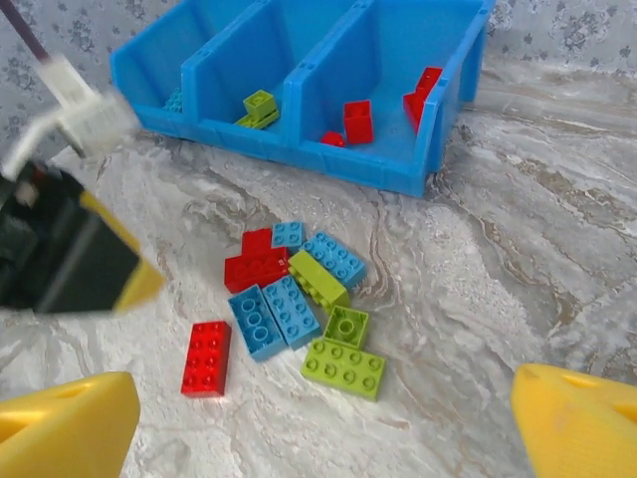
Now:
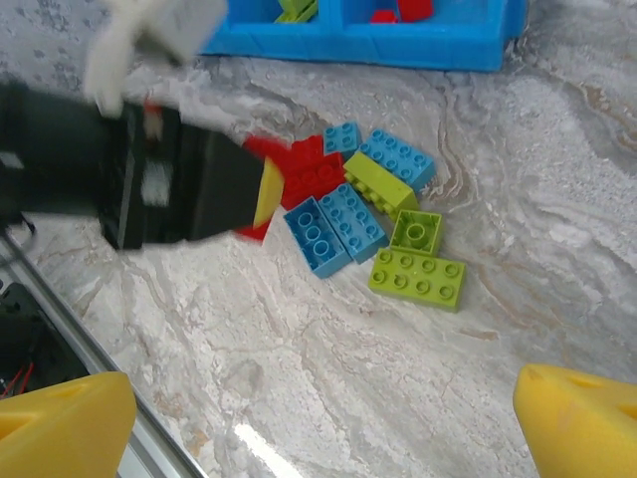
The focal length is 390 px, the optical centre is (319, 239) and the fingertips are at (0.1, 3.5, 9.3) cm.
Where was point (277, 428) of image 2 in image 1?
out of view
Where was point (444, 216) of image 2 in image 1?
[371, 314]
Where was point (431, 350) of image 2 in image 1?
[352, 436]
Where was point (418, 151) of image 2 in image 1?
[353, 255]
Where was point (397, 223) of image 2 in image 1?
[331, 317]
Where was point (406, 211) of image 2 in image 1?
[339, 307]
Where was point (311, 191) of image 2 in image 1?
[256, 279]
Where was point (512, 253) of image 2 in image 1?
[424, 351]
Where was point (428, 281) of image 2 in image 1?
[354, 372]
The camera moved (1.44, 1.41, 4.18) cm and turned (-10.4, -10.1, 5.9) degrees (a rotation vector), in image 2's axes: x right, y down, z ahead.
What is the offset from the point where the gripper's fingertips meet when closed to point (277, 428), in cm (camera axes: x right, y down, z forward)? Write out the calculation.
Match in image 1: out of view, so can't triangulate
Depth ~ 28.7 cm
Right of the camera = (x - centre x) * depth / focal length = (277 - 319) * 28.7 / 390 = -3.1 cm
Down from the camera = (y - centre y) * depth / focal length = (428 - 239) * 28.7 / 390 = 13.9 cm
From the fingertips = (right, down, depth) - fingertips = (-3.1, 13.9, 28.7) - (0.1, 3.5, 9.3) = (-3.2, 10.4, 19.4) cm
Would closing now pinch that exact spot? no
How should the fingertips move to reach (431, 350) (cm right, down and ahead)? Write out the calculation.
Match in image 1: (352, 436)
Lens distortion: small
Corrected for the turn = (352, 436) rotated by (10.4, 10.1, -5.9) degrees = (434, 351)
Disparity in x = 434 - 431 = 3 px, too small to triangulate
Depth ~ 26.9 cm
Right of the camera = (x - centre x) * depth / focal length = (431 - 319) * 26.9 / 390 = 7.7 cm
Down from the camera = (y - centre y) * depth / focal length = (350 - 239) * 26.9 / 390 = 7.7 cm
From the fingertips = (right, down, depth) - fingertips = (7.7, 7.7, 26.9) - (0.1, 3.5, 9.3) = (7.6, 4.2, 17.6) cm
Would closing now pinch that exact spot? no
